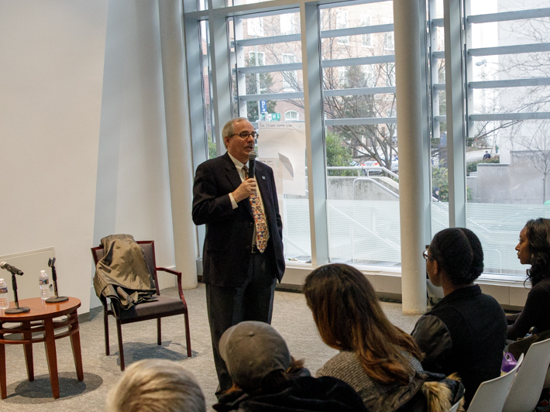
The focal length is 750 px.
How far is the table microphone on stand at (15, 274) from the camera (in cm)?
500.8
